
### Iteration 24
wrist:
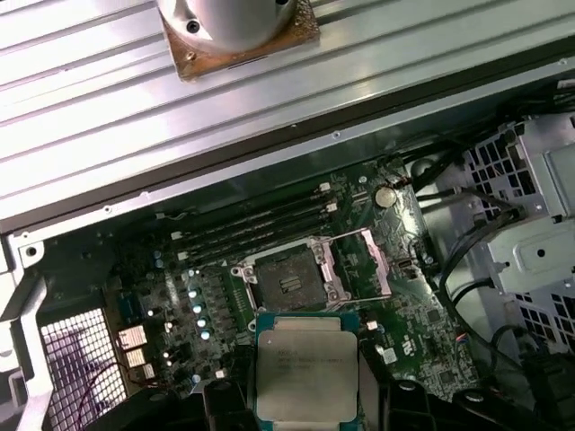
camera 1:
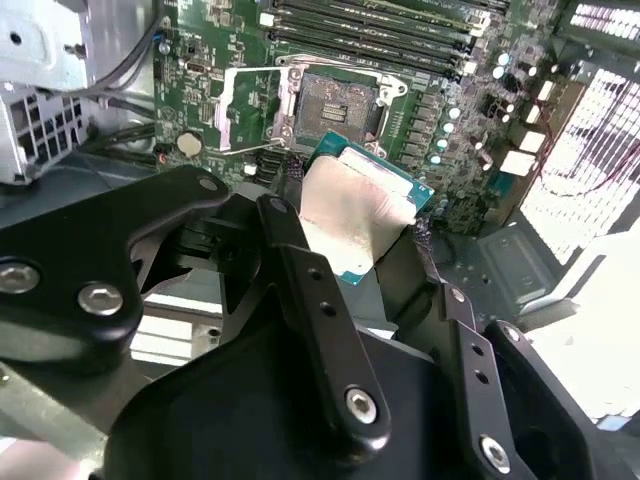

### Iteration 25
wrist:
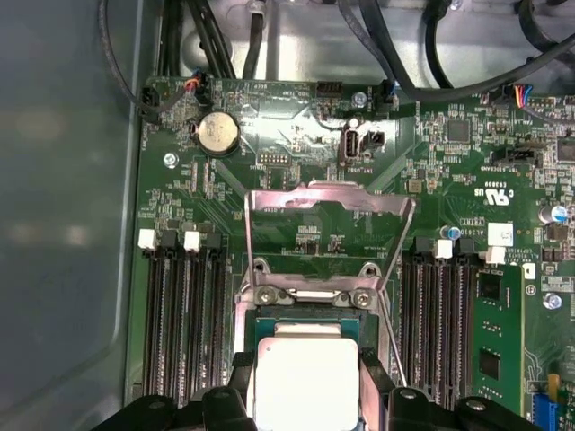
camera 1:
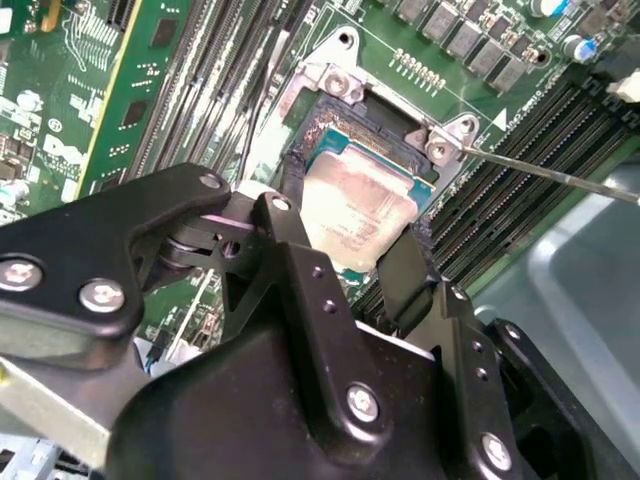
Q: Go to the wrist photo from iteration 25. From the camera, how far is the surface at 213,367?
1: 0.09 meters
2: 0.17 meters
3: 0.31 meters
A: 2
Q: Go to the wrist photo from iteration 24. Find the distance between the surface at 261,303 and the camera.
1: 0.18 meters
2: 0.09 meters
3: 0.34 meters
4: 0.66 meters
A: 3
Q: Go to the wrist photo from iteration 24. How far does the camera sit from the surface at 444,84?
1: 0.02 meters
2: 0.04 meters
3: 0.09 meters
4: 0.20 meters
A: 4
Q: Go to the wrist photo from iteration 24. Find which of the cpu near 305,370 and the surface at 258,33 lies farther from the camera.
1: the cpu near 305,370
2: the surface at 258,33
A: 2
